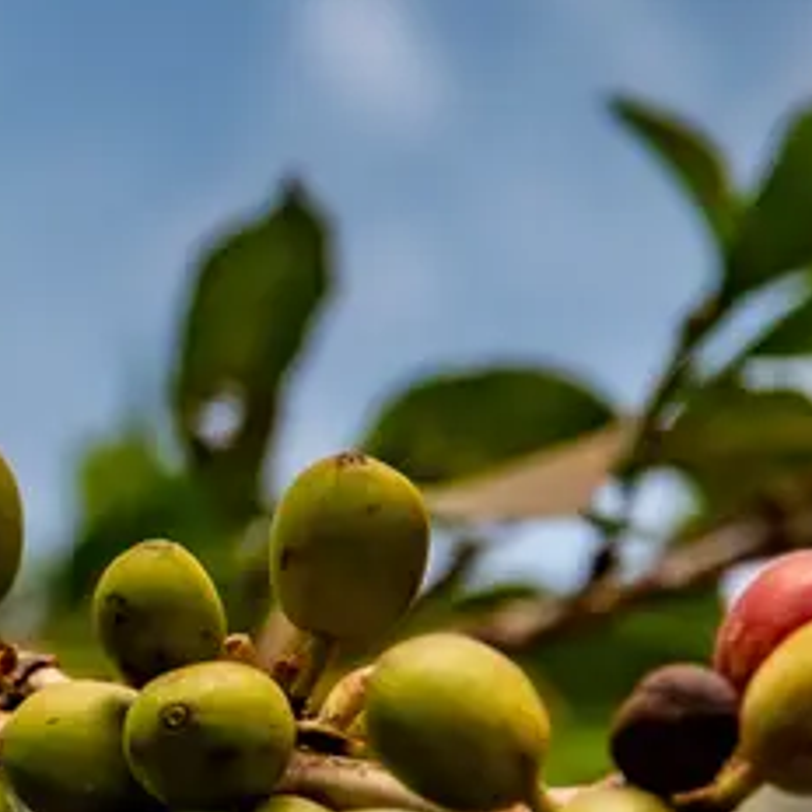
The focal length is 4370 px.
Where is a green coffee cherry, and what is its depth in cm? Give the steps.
Pixel: (348, 547)
Endpoints: (337, 642), (358, 449)
Span in the image = √((358 − 337)² + (642 − 449)²) = 194 px
Actual span ≈ 1.7 cm
Distance from the camera = focal length × actual span ÷ span in the image = 4370 × 1.7 ÷ 194 = 38.3 cm
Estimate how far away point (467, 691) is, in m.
0.34
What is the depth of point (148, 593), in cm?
36.5
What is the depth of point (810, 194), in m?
0.55
